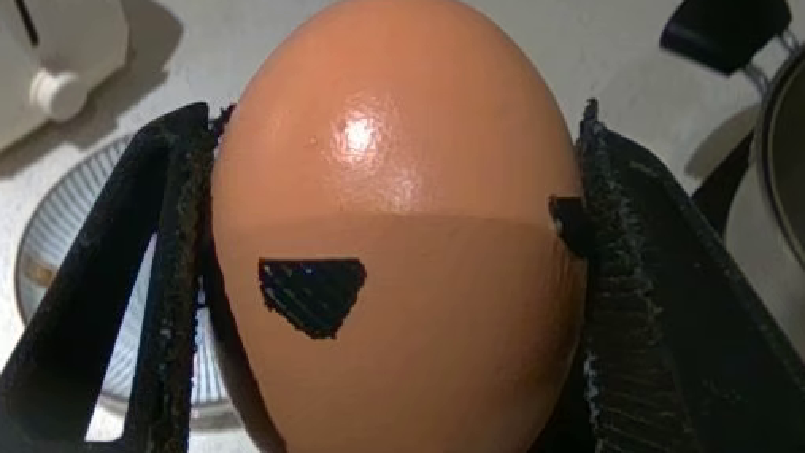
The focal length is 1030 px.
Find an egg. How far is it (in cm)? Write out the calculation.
Position in the image: (399, 275)
Endpoints: (215, 257), (575, 257)
Size in pixels = 575 - 215 = 360 px
Real size: about 3.5 cm
Depth = focal length * real size / size in pixels = 1030 * 3.5 / 360 = 10.0 cm
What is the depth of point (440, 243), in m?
0.092
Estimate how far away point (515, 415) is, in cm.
10.3
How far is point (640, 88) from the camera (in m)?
0.620
